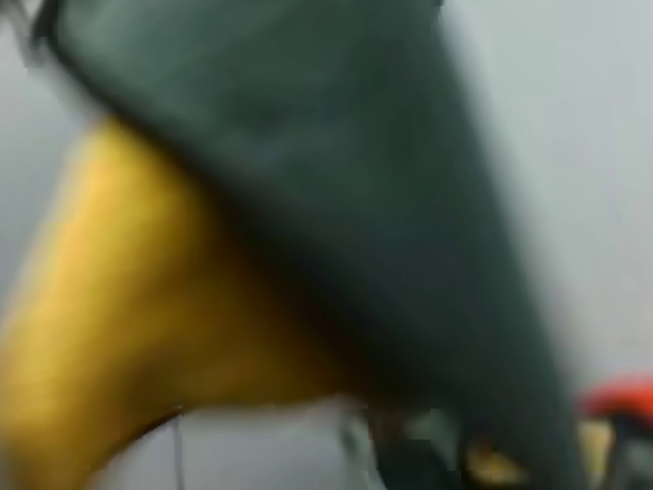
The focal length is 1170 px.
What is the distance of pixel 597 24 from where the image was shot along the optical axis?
33.22 inches

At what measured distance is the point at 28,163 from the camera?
2.375ft

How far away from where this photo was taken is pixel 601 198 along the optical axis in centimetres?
83.8

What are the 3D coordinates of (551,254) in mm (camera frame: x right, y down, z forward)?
(158, 7, 822)

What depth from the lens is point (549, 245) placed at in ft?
2.695

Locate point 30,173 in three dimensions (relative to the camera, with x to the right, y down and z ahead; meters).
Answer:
(-0.180, -0.044, 0.724)

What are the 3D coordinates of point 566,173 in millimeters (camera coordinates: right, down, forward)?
(171, -51, 829)

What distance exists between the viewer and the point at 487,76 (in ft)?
2.661

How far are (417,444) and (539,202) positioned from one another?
27.4 centimetres

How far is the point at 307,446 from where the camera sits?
0.767 m

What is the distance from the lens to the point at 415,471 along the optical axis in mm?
595

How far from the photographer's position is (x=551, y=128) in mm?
826

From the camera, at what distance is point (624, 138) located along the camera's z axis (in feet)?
2.777
